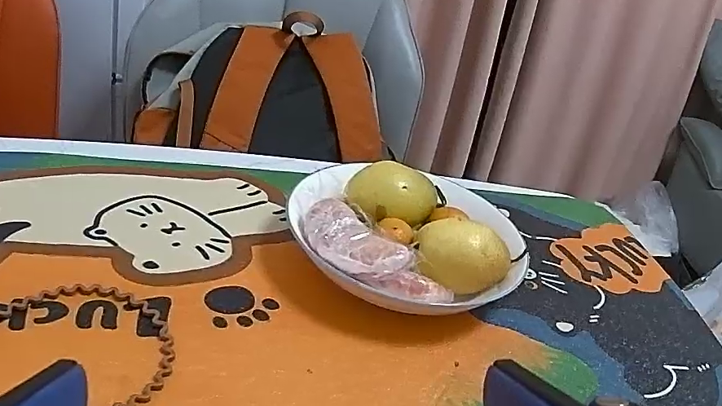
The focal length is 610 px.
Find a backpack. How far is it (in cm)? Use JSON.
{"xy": [274, 90], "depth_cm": 86.4}
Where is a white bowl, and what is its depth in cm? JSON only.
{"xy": [323, 183], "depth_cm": 54.2}
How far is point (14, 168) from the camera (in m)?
0.560
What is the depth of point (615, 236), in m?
0.618
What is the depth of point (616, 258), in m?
0.580
